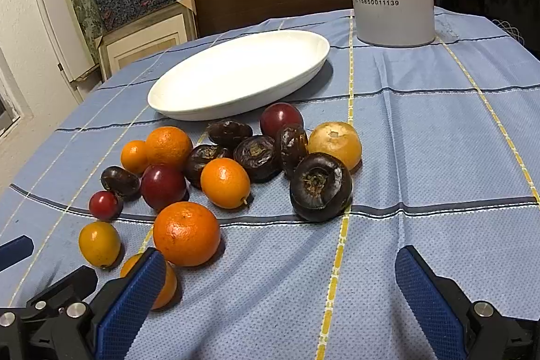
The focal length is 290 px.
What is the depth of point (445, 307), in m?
0.07
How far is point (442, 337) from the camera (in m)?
0.07
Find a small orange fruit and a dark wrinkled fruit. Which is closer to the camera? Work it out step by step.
Small orange fruit: at (167, 144), depth ~ 24.1 cm
Dark wrinkled fruit: at (322, 180), depth ~ 18.7 cm
Compare the depths: 18.7 < 24.1
Closer to the camera: dark wrinkled fruit
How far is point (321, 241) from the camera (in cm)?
17.9
